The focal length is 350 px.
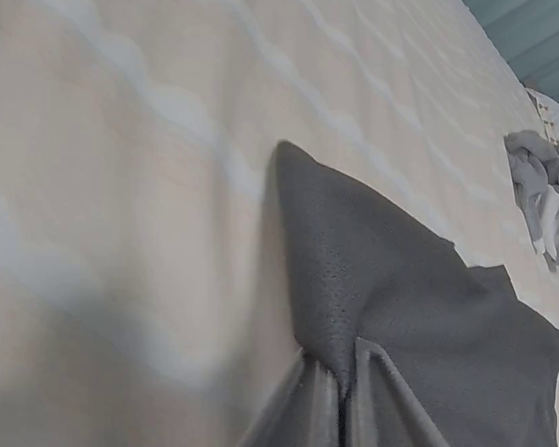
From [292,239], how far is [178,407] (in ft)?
0.227

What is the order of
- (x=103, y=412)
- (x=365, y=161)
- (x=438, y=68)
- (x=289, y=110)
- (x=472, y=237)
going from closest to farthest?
(x=103, y=412), (x=289, y=110), (x=365, y=161), (x=472, y=237), (x=438, y=68)

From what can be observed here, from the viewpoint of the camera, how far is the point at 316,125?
0.596 feet

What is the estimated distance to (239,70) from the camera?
0.158 m

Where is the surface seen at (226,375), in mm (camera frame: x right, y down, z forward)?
(-18, 49, 113)

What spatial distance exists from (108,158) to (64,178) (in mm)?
16

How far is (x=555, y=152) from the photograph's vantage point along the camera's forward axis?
425mm

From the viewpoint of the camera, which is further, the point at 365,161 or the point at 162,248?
the point at 365,161

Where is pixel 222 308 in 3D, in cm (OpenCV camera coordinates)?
(-1.9, 2.9, 12.0)

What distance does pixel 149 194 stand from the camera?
0.116m

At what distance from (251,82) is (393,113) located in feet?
0.427

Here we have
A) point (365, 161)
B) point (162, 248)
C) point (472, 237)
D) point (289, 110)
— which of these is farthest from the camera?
point (472, 237)

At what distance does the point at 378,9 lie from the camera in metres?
0.305

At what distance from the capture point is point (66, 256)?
95 millimetres

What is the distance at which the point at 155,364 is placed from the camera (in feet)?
0.330

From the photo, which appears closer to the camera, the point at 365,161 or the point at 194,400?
the point at 194,400

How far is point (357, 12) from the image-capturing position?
26.7cm

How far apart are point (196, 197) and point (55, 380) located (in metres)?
0.073

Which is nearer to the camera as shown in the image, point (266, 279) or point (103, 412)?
point (103, 412)

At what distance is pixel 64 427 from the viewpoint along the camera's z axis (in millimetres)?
80

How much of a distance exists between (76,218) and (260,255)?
0.065m

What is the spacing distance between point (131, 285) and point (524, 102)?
1.168m

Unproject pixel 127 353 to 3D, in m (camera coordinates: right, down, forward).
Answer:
(-0.043, 0.037, 0.097)
